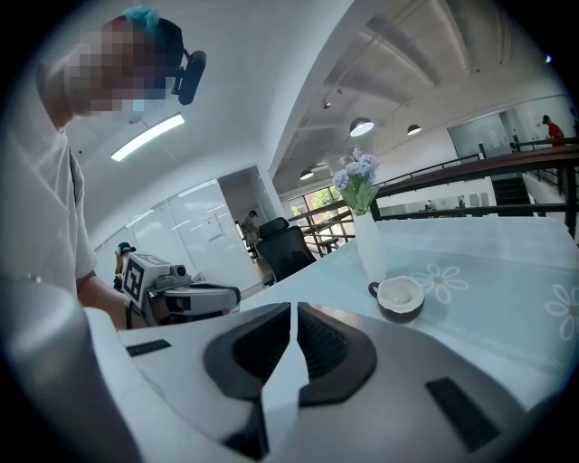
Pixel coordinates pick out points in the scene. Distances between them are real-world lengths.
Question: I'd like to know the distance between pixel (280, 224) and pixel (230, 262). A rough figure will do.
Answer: 161 cm

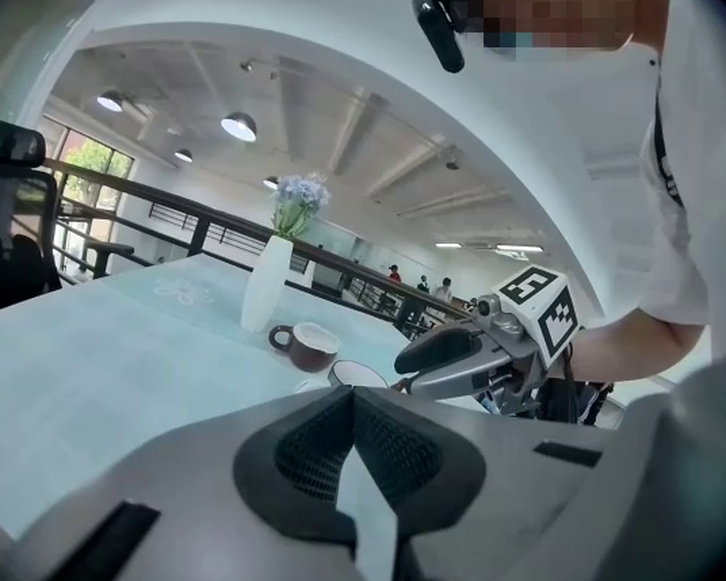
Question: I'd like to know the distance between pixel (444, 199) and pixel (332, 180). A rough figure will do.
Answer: 288 cm

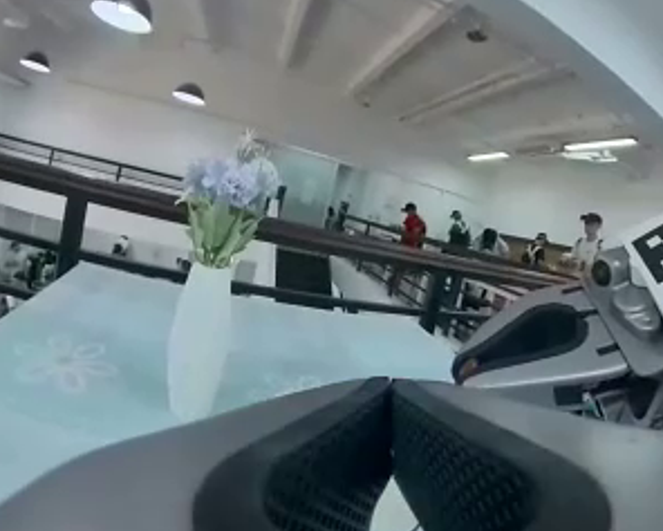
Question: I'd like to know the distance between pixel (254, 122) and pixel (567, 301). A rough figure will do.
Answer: 578 cm

